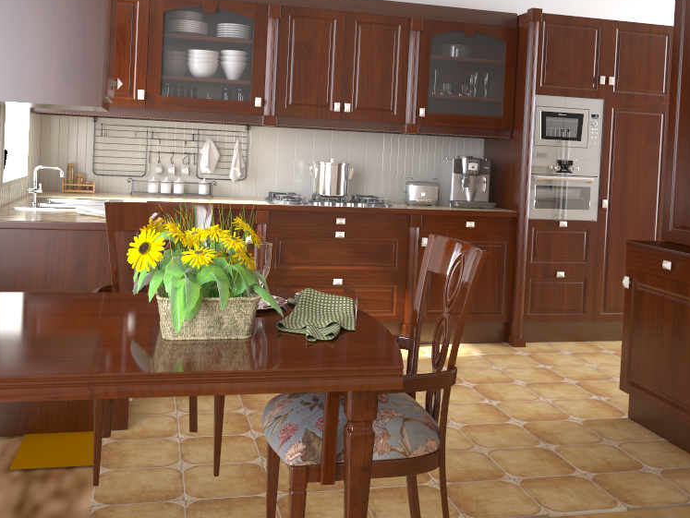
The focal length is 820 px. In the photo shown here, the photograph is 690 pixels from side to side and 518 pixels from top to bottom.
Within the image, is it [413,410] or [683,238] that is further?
[683,238]

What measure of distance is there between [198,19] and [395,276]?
1.85 m

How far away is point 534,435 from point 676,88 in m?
1.62

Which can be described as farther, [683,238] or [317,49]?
[317,49]

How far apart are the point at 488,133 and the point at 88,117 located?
7.91ft

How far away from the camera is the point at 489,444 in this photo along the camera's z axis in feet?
10.8

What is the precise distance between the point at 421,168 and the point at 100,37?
2.69 metres

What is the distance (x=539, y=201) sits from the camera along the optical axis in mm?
4963

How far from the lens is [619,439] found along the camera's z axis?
3426 millimetres

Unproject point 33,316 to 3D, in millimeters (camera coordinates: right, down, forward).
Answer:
(-656, 118, 1774)

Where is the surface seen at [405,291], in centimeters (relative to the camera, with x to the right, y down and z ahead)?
(36, 19, 483)

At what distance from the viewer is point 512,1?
210 inches

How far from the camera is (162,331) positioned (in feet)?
5.46

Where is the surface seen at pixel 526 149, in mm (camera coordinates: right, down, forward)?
(1089, -655, 4812)

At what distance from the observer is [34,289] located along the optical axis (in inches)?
125

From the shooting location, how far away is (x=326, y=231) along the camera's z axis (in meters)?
4.68

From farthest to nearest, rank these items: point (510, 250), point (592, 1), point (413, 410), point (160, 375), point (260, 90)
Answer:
point (592, 1), point (510, 250), point (260, 90), point (413, 410), point (160, 375)

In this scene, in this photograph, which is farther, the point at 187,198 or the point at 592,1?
the point at 592,1

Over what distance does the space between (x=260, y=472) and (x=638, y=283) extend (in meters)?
1.78

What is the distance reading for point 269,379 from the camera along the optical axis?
1.44 meters

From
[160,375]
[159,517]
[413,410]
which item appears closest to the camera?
[160,375]

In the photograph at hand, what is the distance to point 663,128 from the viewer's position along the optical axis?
5092 millimetres

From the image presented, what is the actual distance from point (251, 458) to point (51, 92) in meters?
1.56
